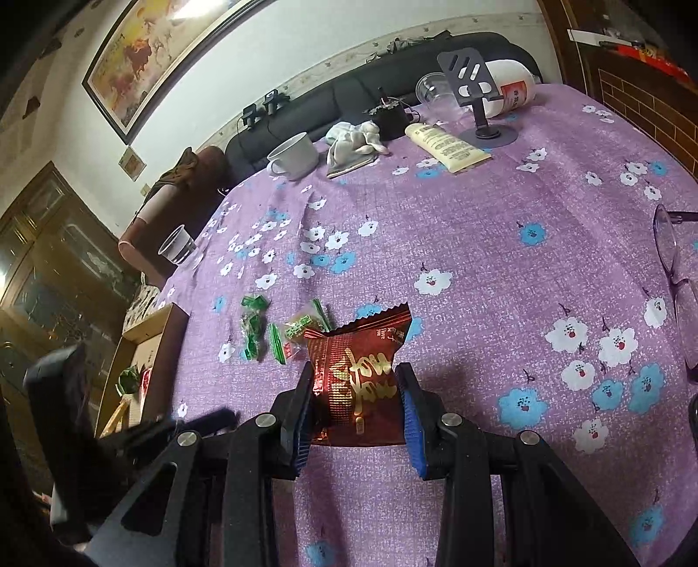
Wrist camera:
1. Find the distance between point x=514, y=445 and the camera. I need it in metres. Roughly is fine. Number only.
0.06
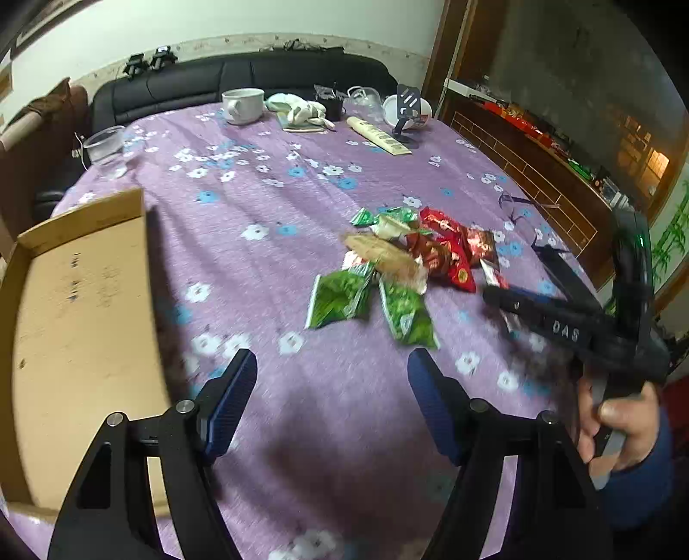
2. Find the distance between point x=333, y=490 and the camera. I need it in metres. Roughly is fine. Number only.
0.13
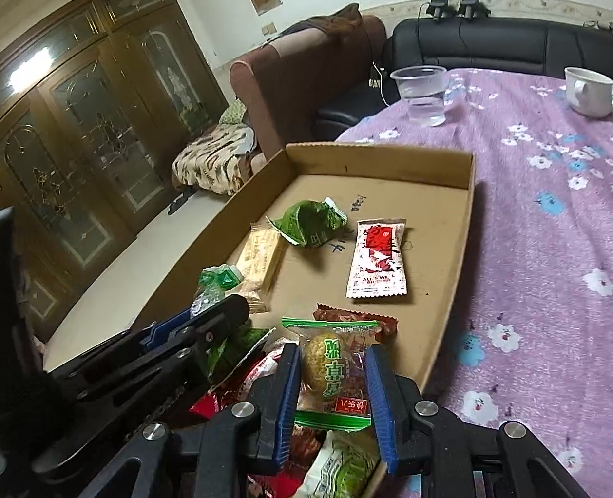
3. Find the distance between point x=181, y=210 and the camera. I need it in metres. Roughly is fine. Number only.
2.55
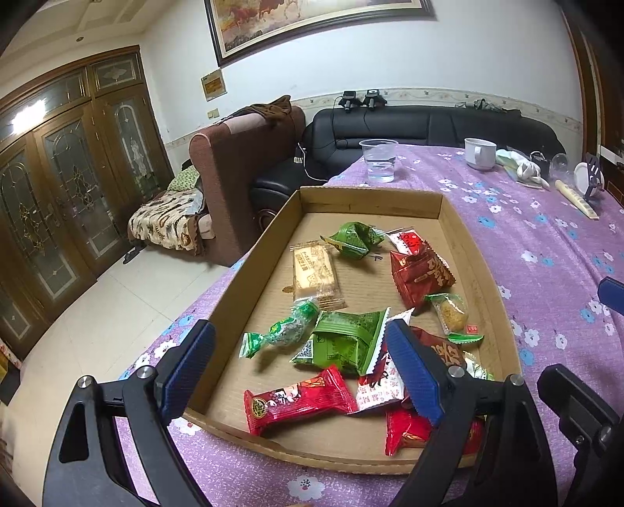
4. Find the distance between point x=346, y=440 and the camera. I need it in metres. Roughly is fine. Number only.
0.11
